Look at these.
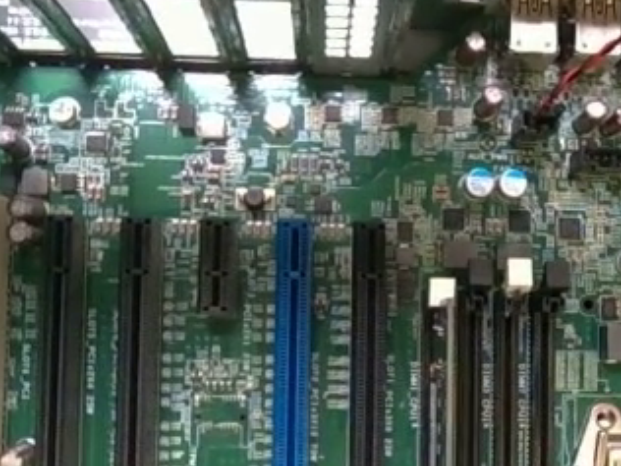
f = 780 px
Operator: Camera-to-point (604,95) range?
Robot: 221 mm.
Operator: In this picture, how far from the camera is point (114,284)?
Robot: 216 mm.
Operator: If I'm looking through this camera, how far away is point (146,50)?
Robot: 215 mm.
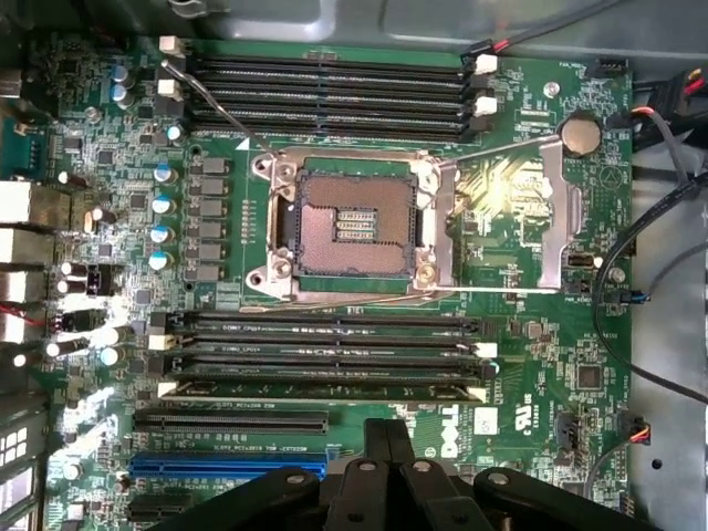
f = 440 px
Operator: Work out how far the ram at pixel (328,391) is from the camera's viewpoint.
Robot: 197 mm.
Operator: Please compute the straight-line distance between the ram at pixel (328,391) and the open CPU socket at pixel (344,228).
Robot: 78 mm.
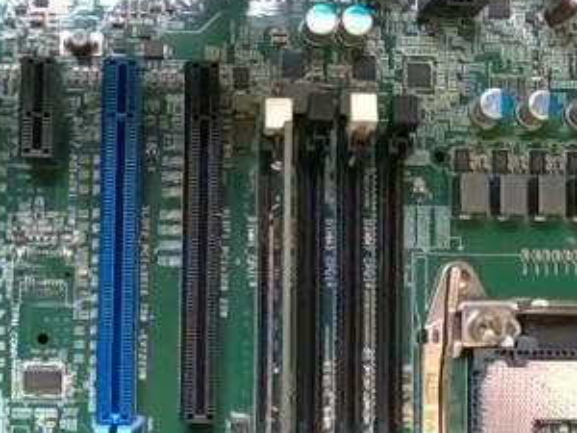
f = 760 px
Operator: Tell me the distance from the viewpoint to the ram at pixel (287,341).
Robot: 192 mm.
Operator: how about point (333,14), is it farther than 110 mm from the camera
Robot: Yes.
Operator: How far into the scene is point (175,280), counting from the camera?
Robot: 193 mm.
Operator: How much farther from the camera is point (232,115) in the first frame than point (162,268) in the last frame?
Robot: 31 mm.
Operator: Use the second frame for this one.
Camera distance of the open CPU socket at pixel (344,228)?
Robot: 215 mm.
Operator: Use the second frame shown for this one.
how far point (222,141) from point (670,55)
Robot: 227 mm.
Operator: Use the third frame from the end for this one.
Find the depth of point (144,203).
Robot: 220 mm.
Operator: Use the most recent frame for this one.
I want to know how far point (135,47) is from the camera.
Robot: 200 mm.
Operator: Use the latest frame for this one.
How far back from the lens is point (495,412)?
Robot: 197 mm.
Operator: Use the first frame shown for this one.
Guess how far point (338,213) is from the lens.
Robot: 218 mm.
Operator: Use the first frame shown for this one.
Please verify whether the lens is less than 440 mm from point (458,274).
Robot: Yes.
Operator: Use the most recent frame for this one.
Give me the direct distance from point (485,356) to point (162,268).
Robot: 86 mm.
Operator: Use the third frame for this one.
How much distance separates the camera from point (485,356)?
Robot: 198 mm.
